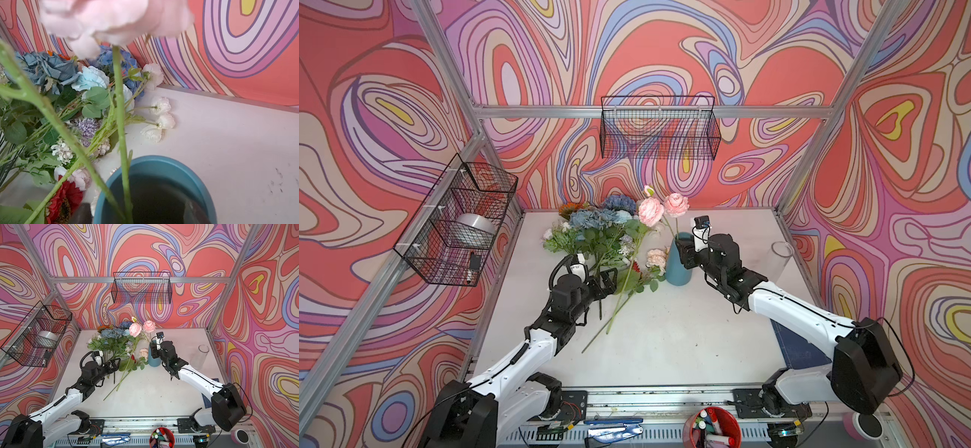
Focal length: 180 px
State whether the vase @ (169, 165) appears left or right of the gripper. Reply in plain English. Right, as far as I can tell.
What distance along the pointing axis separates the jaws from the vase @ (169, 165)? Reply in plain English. Looks like 0.033 metres.
